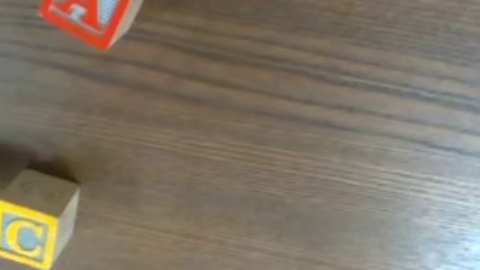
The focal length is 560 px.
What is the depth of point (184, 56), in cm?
23.9
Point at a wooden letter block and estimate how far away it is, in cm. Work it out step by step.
Location: (37, 203)
Endpoints: (21, 261), (45, 175)
Span in the image = √((45 - 21)² + (261 - 175)²) = 89 px
Actual span ≈ 4.0 cm
Distance = focal length · actual span / span in the image = 560 · 4.0 / 89 = 25.2 cm
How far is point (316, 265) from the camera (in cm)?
26.1
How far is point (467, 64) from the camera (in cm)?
21.8
